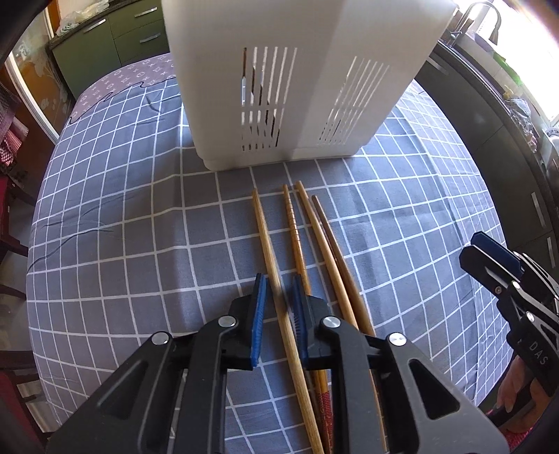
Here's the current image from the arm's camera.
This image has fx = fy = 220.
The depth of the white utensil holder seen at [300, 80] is 9 centimeters.
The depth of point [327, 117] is 12 centimeters.
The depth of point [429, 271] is 15 centimeters.
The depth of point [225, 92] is 9 centimeters.
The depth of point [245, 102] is 10 centimeters.
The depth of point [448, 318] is 14 centimeters.
